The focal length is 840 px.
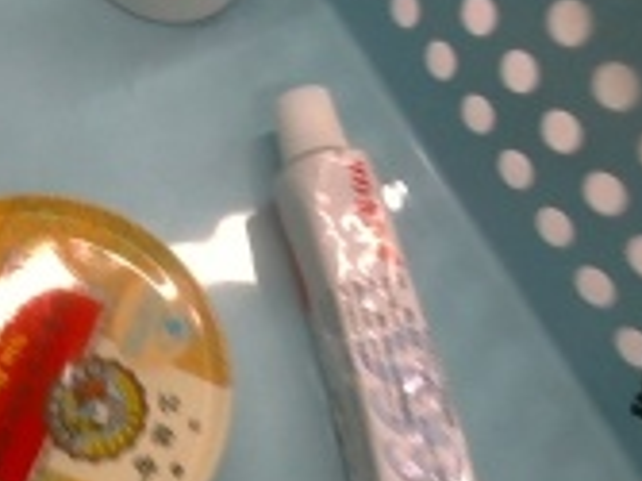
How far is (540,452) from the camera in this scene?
19.0 centimetres

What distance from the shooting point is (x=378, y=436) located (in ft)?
0.527

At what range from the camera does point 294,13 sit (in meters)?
0.217

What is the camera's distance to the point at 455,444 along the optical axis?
0.541 ft

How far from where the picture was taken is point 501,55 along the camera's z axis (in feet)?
0.604

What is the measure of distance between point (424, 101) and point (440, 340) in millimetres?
57

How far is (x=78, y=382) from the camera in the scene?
141 millimetres

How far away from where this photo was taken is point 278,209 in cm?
18.5

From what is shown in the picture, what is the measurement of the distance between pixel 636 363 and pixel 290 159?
0.084 metres

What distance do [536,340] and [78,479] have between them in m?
0.112

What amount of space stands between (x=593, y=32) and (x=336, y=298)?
6.7cm

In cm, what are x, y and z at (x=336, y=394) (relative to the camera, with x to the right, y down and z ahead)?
(0.3, 3.1, 17.1)

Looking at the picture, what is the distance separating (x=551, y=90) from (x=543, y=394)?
0.220 feet

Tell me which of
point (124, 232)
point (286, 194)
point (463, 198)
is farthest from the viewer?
point (463, 198)

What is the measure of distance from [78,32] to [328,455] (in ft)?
0.373

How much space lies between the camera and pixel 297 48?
21.3 centimetres

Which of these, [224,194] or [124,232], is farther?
[224,194]

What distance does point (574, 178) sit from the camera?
181mm

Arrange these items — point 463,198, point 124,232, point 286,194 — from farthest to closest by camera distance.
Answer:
point 463,198 > point 286,194 > point 124,232

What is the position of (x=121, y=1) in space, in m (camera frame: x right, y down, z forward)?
(-0.048, -0.057, 0.199)

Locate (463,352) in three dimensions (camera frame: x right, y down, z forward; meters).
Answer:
(0.031, 0.025, 0.194)

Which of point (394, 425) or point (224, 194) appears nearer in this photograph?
point (394, 425)
